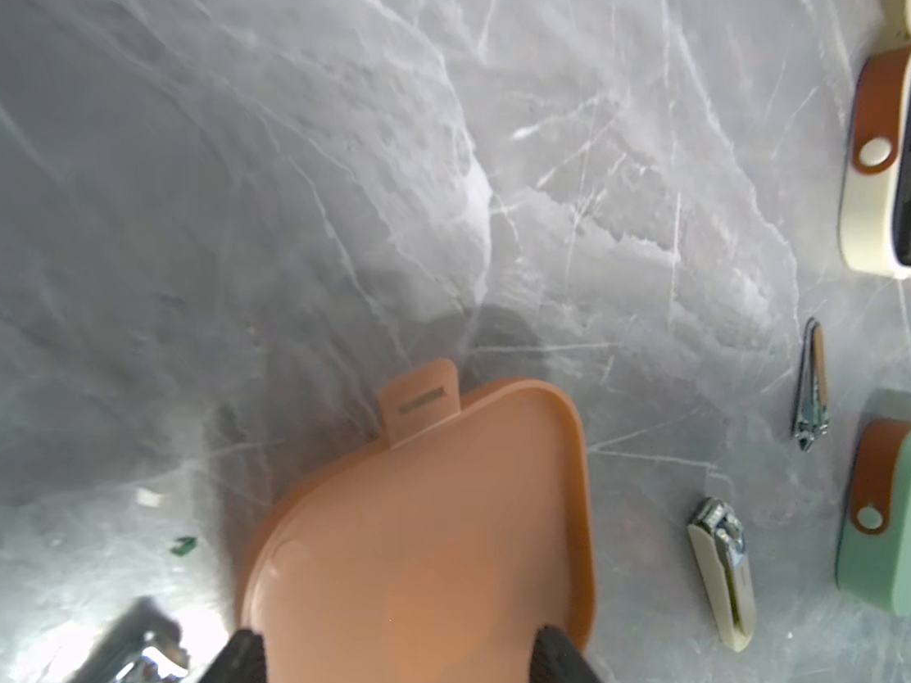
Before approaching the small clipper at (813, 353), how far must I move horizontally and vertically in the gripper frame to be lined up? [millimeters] 206 mm right and 41 mm down
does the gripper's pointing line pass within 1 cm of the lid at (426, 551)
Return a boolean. false
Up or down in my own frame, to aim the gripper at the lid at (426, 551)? down
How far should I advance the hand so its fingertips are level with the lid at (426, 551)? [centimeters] 5.1 cm
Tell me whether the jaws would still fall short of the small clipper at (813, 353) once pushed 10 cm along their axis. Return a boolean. true
